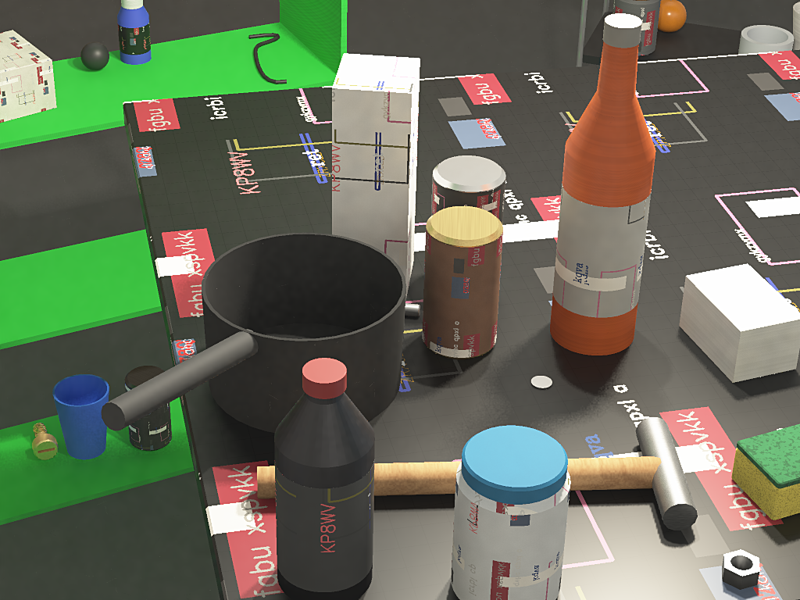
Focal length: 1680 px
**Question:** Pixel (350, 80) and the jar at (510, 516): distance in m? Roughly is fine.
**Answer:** About 0.5 m.

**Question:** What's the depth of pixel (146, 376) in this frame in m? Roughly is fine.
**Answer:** About 2.6 m.

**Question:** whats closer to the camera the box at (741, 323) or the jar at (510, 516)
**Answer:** The jar.

